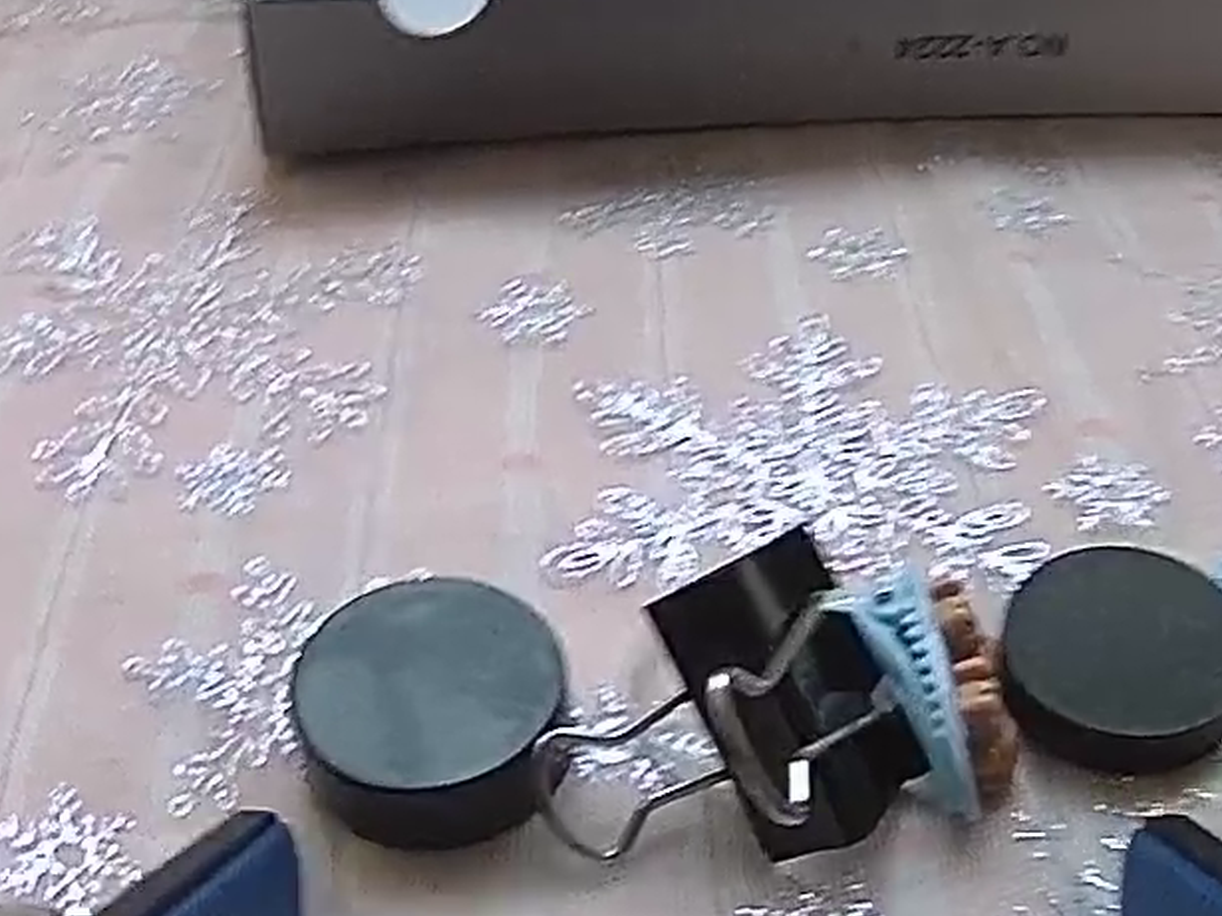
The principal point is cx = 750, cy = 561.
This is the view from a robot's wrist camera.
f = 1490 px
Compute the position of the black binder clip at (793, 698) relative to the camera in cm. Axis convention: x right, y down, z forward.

(0.7, 2.4, 15.8)

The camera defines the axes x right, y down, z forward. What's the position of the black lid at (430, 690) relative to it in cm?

(-3.4, 2.5, 16.8)

